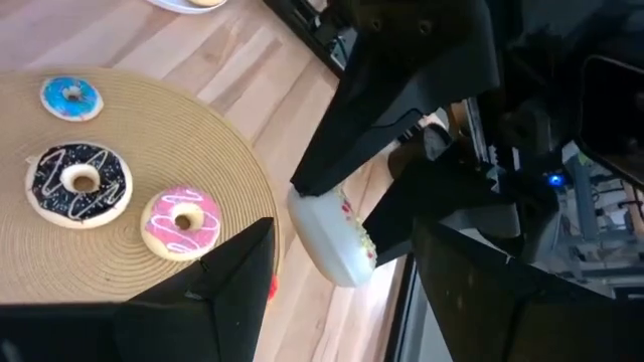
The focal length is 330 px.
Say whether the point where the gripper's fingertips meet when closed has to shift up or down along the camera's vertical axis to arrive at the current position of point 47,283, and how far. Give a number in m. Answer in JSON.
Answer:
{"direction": "down", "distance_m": 0.073}

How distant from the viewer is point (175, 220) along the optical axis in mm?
353

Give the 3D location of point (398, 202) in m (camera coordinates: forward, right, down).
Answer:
(0.158, 0.038, 0.012)

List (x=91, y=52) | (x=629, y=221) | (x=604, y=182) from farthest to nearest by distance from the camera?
(x=604, y=182)
(x=629, y=221)
(x=91, y=52)

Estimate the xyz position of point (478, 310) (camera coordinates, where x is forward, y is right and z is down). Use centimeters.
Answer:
(7.4, 3.6, 3.0)

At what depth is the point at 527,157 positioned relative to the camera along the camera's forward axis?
14.4 centimetres

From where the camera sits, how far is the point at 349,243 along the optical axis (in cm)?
11.2

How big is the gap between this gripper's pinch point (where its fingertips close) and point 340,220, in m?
0.006

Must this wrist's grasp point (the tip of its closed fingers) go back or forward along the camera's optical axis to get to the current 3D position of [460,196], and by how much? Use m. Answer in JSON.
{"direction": "forward", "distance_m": 0.039}

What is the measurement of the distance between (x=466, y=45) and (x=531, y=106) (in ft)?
0.137

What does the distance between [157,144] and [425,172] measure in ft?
1.065

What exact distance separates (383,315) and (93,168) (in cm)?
45.3

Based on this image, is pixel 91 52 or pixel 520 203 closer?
pixel 520 203

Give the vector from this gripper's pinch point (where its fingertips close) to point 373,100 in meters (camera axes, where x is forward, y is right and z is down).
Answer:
(0.000, 0.007, -0.045)

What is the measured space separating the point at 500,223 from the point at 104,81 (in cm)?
40.9

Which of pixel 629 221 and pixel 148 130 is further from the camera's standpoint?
pixel 629 221

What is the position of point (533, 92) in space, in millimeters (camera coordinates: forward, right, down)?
(117, 77, -31)

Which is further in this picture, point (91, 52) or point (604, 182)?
point (604, 182)

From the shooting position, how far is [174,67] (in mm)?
423

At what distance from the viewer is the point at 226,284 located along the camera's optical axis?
63mm

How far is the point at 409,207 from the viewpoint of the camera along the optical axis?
0.154 meters

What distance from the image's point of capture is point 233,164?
43.5 cm

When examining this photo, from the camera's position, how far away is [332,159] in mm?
112

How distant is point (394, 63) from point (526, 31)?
0.146 feet

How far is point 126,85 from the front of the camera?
375mm

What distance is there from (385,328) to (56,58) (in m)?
0.562

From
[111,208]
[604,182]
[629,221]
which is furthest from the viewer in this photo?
[604,182]
